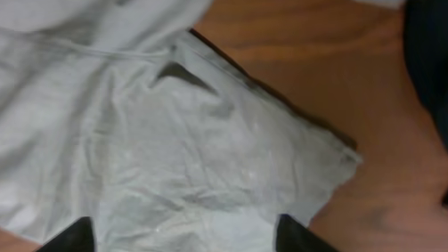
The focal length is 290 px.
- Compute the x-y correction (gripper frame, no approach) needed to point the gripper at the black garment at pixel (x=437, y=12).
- Move the gripper 9.3 inches to the right and 2.5 inches up.
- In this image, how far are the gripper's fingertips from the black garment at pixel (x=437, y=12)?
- Distance is 12.9 inches.
